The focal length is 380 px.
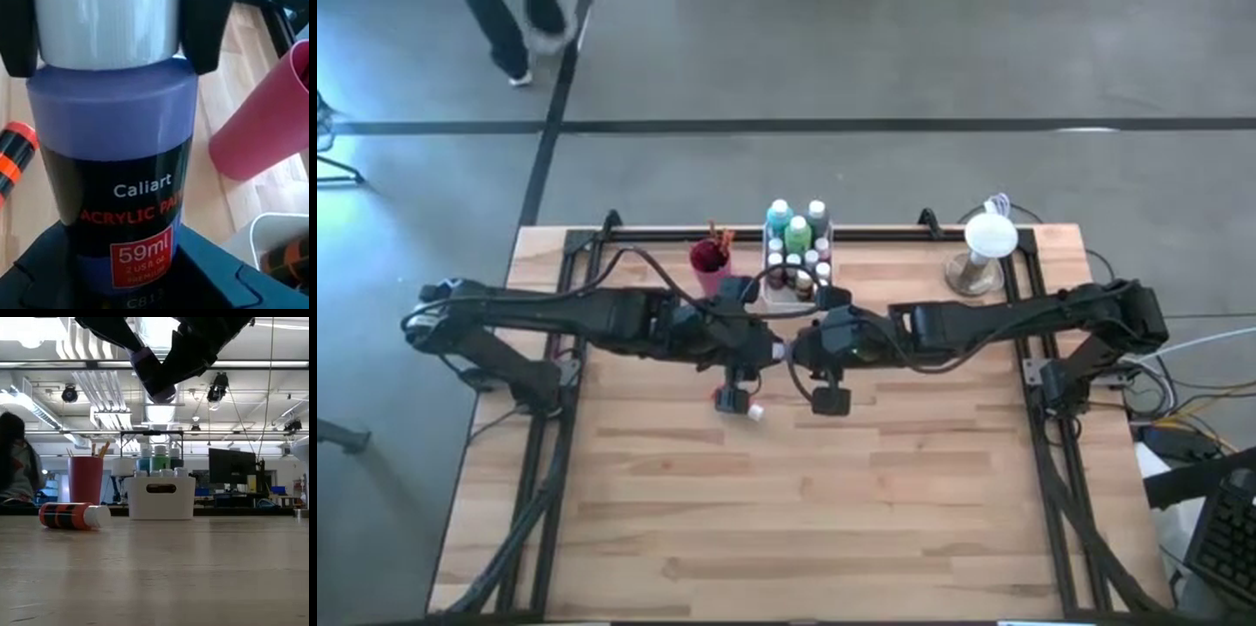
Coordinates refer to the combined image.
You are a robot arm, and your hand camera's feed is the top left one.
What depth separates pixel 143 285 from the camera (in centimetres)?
8.2

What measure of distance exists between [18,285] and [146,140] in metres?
0.03

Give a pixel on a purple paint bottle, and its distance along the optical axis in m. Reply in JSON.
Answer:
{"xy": [119, 150], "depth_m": 0.065}

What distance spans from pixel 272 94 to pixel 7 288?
0.30 metres

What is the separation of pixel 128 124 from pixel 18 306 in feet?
0.11

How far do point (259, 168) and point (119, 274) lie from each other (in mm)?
327

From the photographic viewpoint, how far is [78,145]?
6.5 centimetres

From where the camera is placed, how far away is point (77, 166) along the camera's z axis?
67 millimetres

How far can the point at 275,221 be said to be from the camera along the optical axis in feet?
1.00

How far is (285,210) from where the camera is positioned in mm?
418

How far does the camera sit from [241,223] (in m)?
0.39

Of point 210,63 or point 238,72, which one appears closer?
point 210,63

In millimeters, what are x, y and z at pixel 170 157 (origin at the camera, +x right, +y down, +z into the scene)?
(3, 1, 70)

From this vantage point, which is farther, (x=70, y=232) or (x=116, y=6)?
(x=70, y=232)

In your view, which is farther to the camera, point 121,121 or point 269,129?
point 269,129

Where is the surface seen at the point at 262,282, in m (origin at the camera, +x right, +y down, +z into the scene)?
(0.019, 0.023, 0.072)

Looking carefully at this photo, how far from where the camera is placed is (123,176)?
0.220 feet

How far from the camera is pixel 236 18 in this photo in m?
0.56
